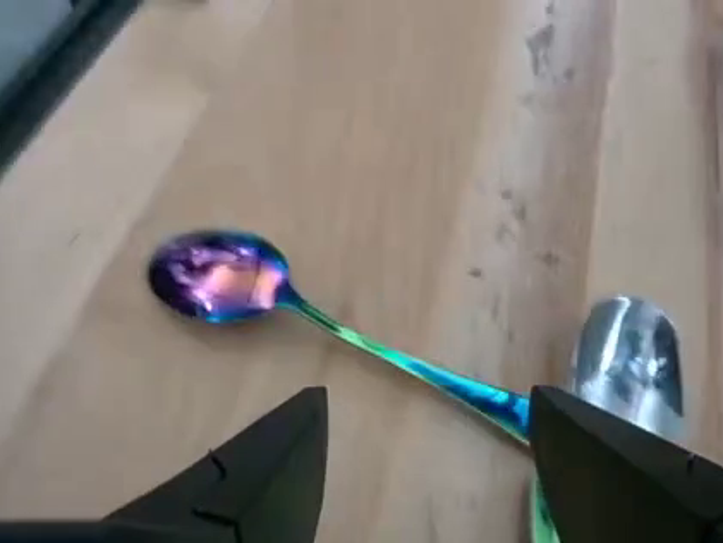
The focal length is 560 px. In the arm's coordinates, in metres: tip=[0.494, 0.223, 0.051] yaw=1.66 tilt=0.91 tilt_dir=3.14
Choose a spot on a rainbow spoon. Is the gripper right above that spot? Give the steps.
Rainbow spoon: at (220, 274)
Spot straight below the gripper: (399, 459)
Offset right in the image ≈ -0.049 m
Offset up in the image ≈ 0.044 m
Image right, in the arm's axes = (cos(yaw), sin(yaw)) = (cos(1.66), sin(1.66)) = (-0.089, 0.996)
Image up, in the arm's axes = (-sin(yaw), cos(yaw)) = (-0.996, -0.089)
Move = offset right · image right + offset up · image up = -0.049 · (-0.089, 0.996) + 0.044 · (-0.996, -0.089) = (-0.039, -0.053) m
Target = tip + move = (0.494, 0.223) + (-0.039, -0.053) = (0.455, 0.170) m
Distance to move = √((-0.039)² + (-0.053)²) = 0.066 m
Lined up (within 0.02 m)? 0.066 ≥ 0.02, so no
